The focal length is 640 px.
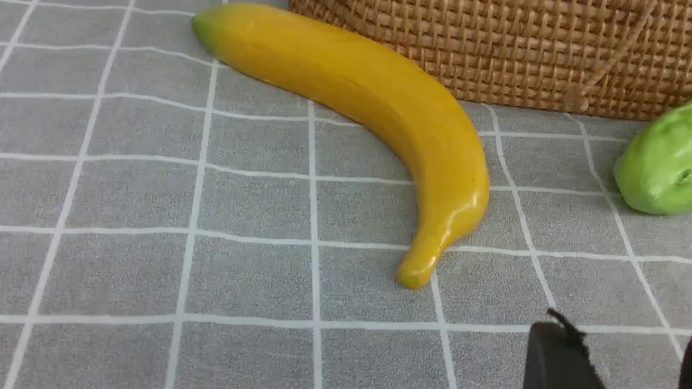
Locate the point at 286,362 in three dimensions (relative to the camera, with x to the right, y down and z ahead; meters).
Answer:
(-0.020, 0.058, 0.222)

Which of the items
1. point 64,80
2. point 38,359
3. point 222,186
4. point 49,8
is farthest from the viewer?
point 49,8

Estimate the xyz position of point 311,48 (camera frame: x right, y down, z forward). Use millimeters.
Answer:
(-16, -70, 311)

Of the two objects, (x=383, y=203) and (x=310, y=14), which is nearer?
(x=383, y=203)

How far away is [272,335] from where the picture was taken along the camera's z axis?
229mm

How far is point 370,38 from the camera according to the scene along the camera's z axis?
0.324m

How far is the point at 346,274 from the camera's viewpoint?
25.3 centimetres

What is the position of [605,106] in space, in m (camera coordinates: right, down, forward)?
(0.143, -0.048, 0.351)

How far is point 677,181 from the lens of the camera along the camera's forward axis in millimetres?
272

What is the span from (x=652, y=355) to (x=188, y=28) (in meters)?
0.276

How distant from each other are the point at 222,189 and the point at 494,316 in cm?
12.3

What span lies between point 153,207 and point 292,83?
97 mm

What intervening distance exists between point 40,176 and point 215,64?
0.107 m

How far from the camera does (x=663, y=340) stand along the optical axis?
25.4 centimetres

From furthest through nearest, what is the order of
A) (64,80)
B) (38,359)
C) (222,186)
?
1. (64,80)
2. (222,186)
3. (38,359)

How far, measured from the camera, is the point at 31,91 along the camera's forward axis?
299mm

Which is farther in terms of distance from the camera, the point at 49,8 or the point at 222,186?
the point at 49,8

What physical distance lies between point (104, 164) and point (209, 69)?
8.2 centimetres

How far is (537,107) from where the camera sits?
0.350m

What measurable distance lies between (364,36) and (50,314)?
19.0cm

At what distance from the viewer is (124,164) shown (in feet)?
0.904

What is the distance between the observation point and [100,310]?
0.742 ft

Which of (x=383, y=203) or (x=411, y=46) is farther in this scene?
(x=411, y=46)
